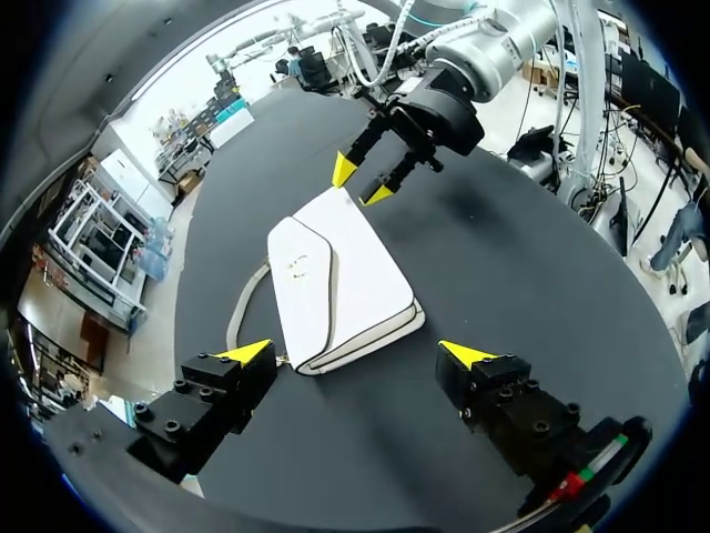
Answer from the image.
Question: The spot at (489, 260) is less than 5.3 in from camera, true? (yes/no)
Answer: No

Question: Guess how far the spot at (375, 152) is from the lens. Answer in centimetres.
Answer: 42.7 cm

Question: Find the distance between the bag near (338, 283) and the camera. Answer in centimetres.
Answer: 21.8 cm

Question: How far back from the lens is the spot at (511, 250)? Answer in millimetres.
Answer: 227 mm

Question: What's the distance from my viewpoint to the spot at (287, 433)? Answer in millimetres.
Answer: 206 mm

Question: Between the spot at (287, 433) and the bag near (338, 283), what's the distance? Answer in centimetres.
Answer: 18.3 cm

